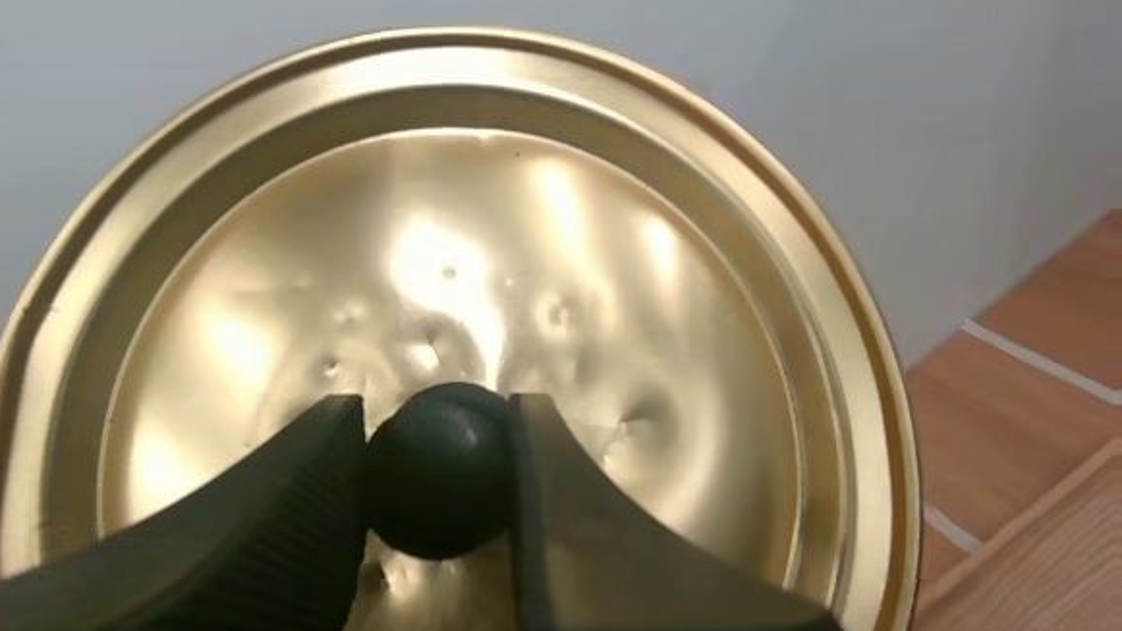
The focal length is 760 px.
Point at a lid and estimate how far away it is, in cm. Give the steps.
Position in the image: (398, 211)
Opposite edges: (27, 287), (901, 379)
Size in pixels = √((901 - 27)² + (379 - 287)²) = 879 px
Real size ≈ 16.1 cm
Distance = focal length × real size / size in pixels = 760 × 16.1 / 879 = 13.9 cm
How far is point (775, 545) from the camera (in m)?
0.139
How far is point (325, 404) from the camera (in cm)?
11.8
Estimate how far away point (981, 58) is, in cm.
53.5
